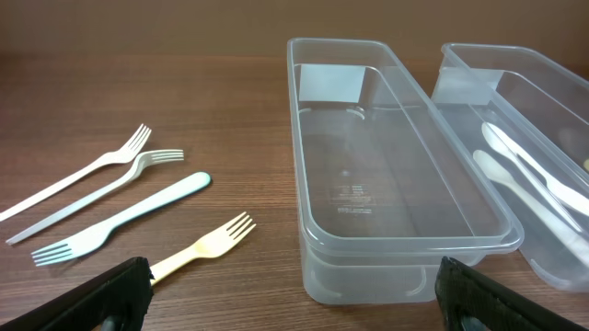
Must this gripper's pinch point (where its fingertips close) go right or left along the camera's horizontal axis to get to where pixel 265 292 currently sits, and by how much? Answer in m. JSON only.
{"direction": "left", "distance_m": 0.023}

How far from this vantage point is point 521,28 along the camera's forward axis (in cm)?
58.2

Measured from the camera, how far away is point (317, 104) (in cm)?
44.4

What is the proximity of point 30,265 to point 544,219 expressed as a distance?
1.500ft

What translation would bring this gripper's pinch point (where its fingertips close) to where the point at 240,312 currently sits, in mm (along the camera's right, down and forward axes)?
(-41, 76, 129)

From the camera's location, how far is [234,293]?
0.768 ft

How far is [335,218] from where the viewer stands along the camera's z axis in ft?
0.972

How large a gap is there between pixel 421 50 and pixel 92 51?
0.632m

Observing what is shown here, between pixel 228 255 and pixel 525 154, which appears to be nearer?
pixel 228 255

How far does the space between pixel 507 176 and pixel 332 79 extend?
0.246 metres

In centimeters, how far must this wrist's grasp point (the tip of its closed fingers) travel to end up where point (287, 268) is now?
16.6

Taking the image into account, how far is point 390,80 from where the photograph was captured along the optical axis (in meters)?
0.381

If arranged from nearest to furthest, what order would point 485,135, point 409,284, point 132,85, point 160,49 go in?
point 409,284, point 485,135, point 132,85, point 160,49

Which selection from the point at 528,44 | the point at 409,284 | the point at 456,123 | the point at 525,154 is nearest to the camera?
the point at 409,284

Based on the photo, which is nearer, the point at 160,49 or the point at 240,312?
the point at 240,312

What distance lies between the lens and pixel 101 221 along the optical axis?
0.277m

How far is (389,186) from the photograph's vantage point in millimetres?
334

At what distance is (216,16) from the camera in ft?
1.724

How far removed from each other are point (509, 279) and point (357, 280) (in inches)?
6.11

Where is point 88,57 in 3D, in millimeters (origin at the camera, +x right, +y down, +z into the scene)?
(-374, -197, 534)

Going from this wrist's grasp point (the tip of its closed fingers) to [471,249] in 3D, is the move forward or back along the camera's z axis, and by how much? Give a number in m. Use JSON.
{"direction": "forward", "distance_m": 0.077}

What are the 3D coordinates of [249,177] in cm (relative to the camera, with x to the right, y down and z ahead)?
(-5.1, 1.3, 33.0)

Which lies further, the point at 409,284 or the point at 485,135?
the point at 485,135

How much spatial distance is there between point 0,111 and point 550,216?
25.79 inches

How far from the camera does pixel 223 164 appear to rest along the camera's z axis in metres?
0.345

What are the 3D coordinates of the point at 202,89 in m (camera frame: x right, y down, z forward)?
(-0.147, -0.121, 0.471)

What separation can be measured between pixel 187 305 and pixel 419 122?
10.68 inches
